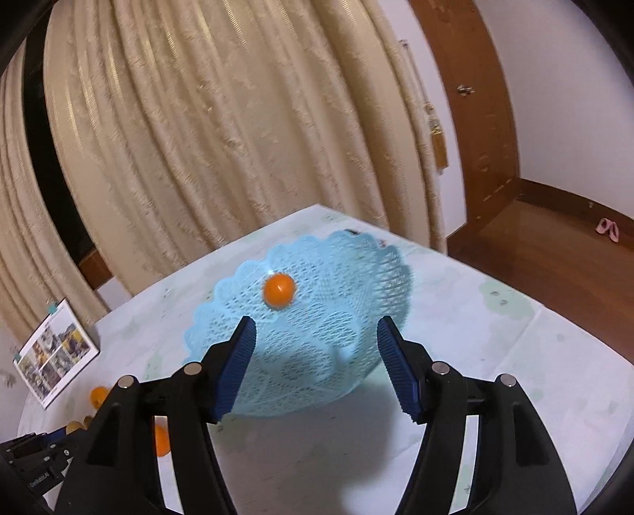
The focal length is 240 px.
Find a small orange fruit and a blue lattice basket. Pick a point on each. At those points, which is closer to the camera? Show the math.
Small orange fruit: pixel (278, 292), depth ≈ 26.1 cm
Blue lattice basket: pixel (316, 347), depth ≈ 21.6 cm
Comparison: 21.6 < 26.1
Answer: blue lattice basket
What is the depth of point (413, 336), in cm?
19.0
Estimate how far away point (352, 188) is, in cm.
82.3
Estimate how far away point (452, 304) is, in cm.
20.0
